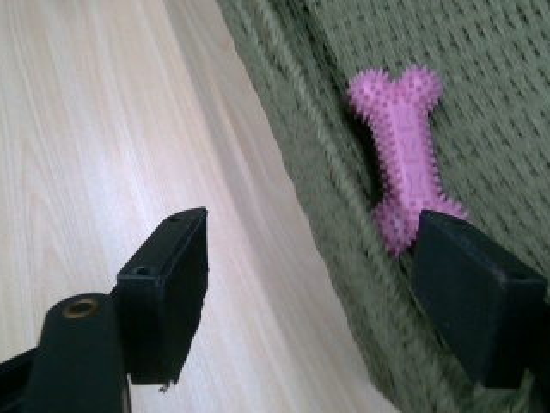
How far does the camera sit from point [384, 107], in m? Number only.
0.223
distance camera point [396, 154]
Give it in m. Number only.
0.215
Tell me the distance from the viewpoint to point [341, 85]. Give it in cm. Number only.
26.0
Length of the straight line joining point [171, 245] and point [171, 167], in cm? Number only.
19.1
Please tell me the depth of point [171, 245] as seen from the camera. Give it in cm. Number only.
8.1
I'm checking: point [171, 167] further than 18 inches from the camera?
No
